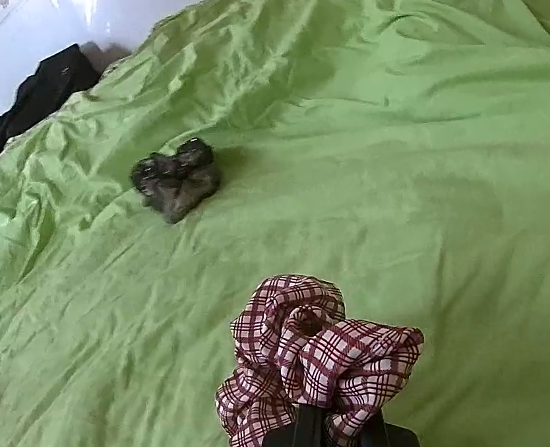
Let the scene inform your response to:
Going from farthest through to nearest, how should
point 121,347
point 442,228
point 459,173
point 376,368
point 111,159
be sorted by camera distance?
point 111,159 > point 121,347 > point 459,173 > point 442,228 > point 376,368

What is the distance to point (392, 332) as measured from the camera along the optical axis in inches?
3.79

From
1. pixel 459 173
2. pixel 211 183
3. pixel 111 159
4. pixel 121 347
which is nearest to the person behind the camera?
pixel 459 173

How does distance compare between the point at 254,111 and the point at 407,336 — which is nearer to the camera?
the point at 407,336

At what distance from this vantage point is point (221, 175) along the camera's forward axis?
1.408 feet

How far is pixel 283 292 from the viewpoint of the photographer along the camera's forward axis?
0.13m

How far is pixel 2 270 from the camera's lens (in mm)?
547

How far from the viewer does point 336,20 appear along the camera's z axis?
43.7 centimetres

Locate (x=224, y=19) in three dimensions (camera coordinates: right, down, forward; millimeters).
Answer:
(-73, -268, 483)

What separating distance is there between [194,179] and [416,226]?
0.24 m

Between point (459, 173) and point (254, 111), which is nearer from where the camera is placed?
point (459, 173)

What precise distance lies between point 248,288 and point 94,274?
8.94 inches

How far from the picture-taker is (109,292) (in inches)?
13.92

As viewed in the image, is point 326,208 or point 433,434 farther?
point 326,208

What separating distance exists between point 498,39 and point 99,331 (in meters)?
0.43

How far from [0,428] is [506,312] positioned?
40.8 cm

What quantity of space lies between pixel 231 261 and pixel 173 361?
88 mm

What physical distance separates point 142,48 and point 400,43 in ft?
1.14

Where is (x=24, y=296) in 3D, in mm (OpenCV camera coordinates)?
(-359, 85, 490)

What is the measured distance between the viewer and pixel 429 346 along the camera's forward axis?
16.3 centimetres

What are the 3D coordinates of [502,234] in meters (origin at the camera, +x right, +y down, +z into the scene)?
(0.121, 0.002, 0.192)

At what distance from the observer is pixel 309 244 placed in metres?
0.27

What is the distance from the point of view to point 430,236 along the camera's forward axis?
21.9cm
